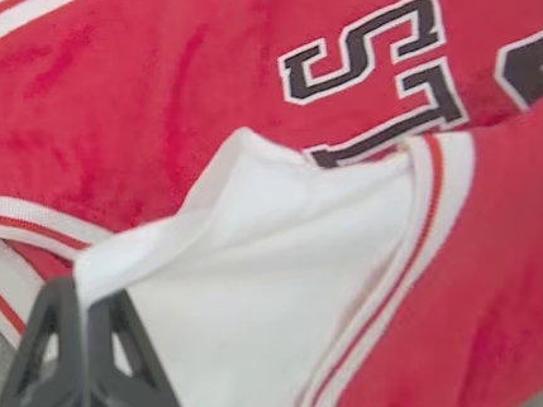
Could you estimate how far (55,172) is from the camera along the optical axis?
222 millimetres

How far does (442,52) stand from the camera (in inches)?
10.92

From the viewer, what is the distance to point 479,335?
0.230m

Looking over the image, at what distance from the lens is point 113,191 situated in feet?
0.729

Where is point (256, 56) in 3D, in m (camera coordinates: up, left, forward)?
(0.059, 0.006, 0.258)

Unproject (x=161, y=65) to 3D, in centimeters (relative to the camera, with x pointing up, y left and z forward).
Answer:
(5.5, 4.2, 24.4)

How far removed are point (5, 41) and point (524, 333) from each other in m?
0.218

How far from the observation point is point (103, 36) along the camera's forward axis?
0.815 ft

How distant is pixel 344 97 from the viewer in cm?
26.0

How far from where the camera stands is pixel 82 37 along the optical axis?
0.811 ft

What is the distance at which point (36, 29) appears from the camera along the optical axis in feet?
0.798

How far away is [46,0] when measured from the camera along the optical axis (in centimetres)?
24.7

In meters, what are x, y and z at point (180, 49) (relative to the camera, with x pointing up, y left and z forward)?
(0.061, 0.035, 0.248)
